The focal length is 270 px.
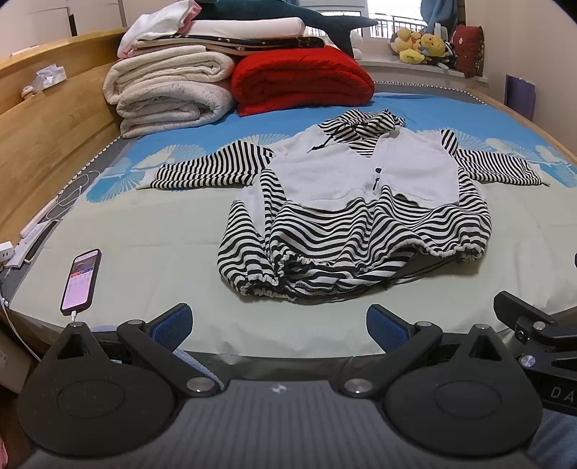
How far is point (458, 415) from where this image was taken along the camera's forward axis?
1.62 inches

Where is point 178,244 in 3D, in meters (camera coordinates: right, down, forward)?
(-0.195, 0.007, 0.476)

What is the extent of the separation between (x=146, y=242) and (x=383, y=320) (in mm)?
498

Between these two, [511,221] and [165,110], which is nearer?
[511,221]

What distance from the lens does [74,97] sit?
781mm

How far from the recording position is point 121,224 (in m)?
0.56

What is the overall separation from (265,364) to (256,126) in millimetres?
848

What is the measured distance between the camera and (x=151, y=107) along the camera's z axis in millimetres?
1025

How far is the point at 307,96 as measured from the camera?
1027 millimetres

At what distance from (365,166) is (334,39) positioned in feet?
3.13

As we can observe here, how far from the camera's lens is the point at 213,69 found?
1.00 meters

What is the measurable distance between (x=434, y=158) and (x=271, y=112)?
2.343ft

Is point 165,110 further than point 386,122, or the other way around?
point 165,110

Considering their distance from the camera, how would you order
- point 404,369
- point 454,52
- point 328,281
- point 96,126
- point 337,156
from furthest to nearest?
point 454,52, point 96,126, point 337,156, point 328,281, point 404,369

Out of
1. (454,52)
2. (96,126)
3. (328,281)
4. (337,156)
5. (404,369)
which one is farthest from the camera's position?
(454,52)

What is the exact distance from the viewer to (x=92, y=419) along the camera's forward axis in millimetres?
38

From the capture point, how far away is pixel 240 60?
3.406 ft

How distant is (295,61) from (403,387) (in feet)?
3.80

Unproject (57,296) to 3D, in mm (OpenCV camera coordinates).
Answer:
(-472, 116, 406)

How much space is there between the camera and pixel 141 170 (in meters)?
0.77

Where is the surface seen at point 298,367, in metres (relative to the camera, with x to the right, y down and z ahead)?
(0.018, 0.151, 0.297)

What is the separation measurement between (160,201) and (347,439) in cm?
66.3

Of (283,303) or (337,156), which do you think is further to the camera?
(337,156)
